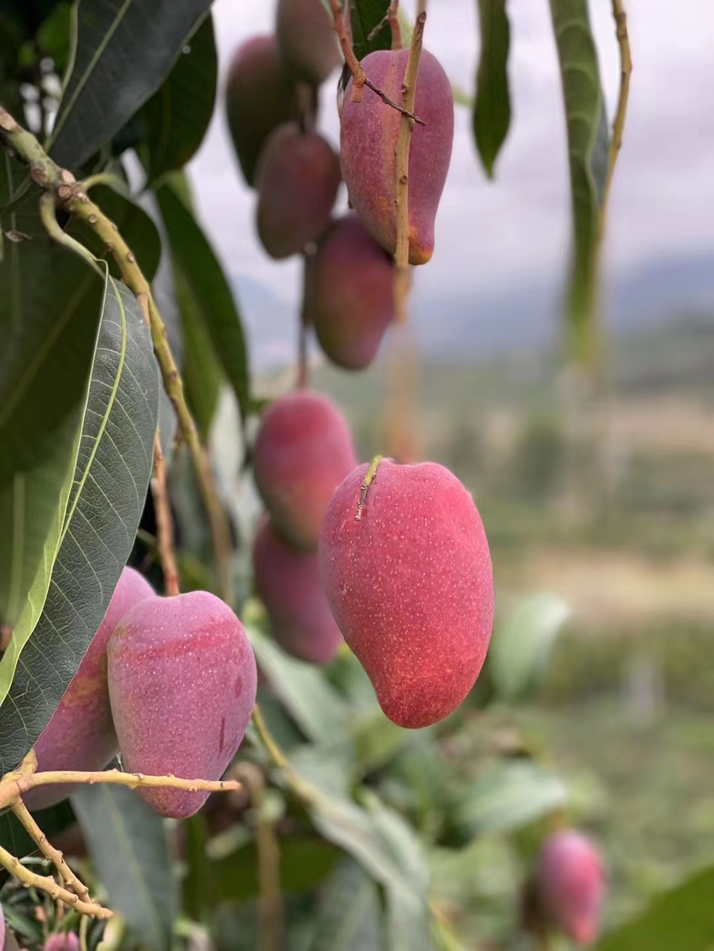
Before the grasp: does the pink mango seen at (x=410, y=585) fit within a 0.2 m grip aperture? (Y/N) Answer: Y
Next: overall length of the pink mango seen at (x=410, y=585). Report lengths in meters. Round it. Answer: Around 0.11 m
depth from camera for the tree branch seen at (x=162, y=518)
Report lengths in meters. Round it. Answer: Around 0.80 m
